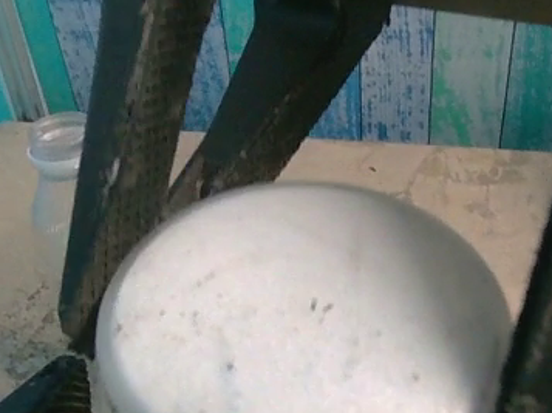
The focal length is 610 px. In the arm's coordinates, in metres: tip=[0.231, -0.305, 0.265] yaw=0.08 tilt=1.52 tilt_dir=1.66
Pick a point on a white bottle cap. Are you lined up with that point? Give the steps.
White bottle cap: pixel (303, 336)
Where the gripper would land, going straight down: (254, 383)
Gap right in the image ≈ 0.008 m
Gap up in the image ≈ -0.024 m, ignoring height (the point only appears above the landing spot because of the viewpoint)
Image right, in the arm's axes = (cos(yaw), sin(yaw)) = (cos(0.08), sin(0.08)) = (0.997, 0.080)
Image up, in the arm's axes = (-sin(yaw), cos(yaw)) = (-0.080, 0.997)
Move = gap right × image right + gap up × image up = 0.008 × (0.997, 0.080) + (-0.024) × (-0.080, 0.997) = (0.010, -0.023) m
Target = tip + move = (0.231, -0.305) + (0.010, -0.023) = (0.241, -0.328) m
Length of the move = √(0.010² + (-0.023)²) = 0.025 m
Lined up (within 0.02 m)? 0.025 ≥ 0.02, so no
